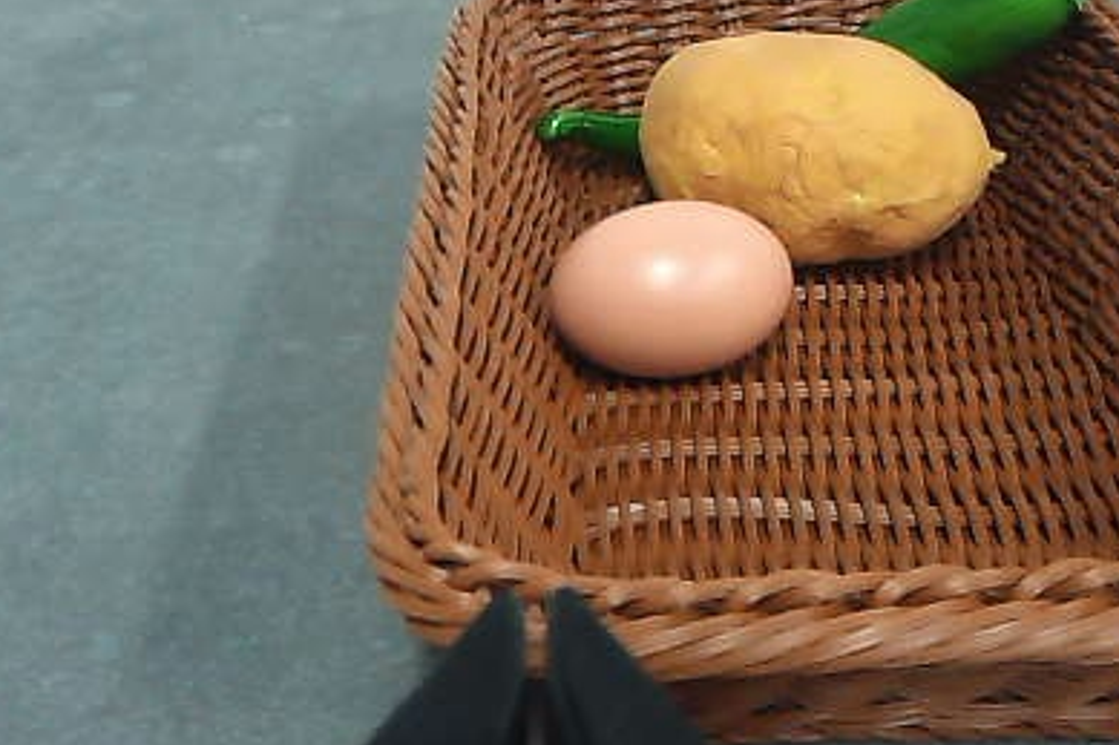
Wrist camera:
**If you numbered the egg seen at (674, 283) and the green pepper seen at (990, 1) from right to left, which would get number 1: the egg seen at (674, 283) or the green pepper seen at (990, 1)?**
the green pepper

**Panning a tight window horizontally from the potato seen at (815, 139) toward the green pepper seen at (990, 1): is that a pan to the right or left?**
right

